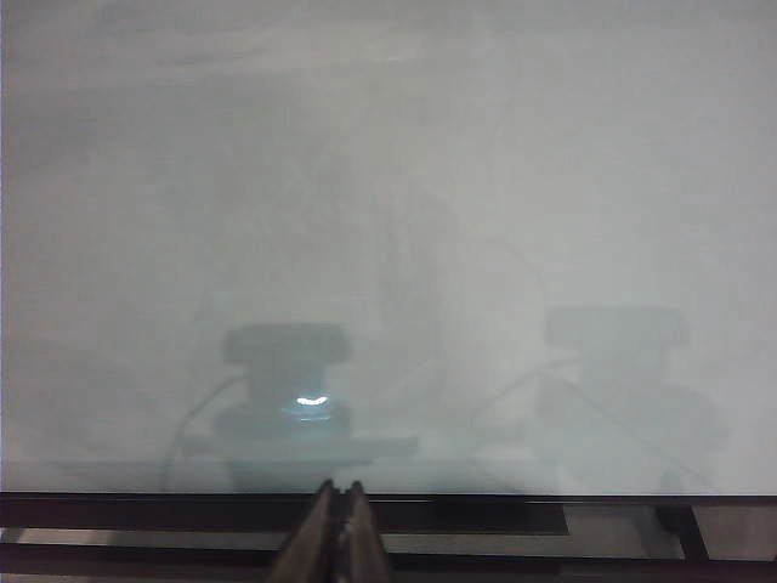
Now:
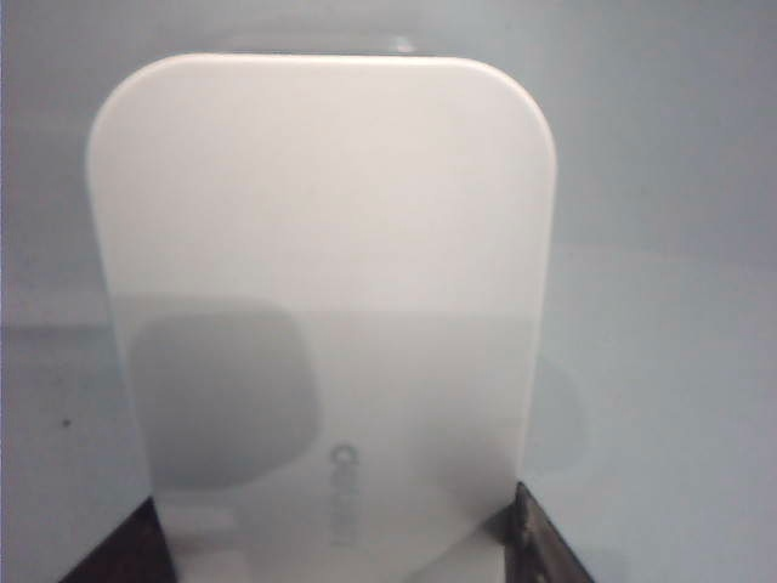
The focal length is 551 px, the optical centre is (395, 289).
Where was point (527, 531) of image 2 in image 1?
on the gripper
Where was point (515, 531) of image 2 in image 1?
on the gripper
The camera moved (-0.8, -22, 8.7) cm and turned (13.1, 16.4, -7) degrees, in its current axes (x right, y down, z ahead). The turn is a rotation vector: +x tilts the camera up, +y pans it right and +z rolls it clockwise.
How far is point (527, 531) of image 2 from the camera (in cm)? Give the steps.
Same point in image 1: it moves with the camera, so can't triangulate
Depth ≈ 8.7 cm
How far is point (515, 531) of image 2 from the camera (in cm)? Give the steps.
Same point in image 1: it moves with the camera, so can't triangulate
Depth ≈ 9.2 cm
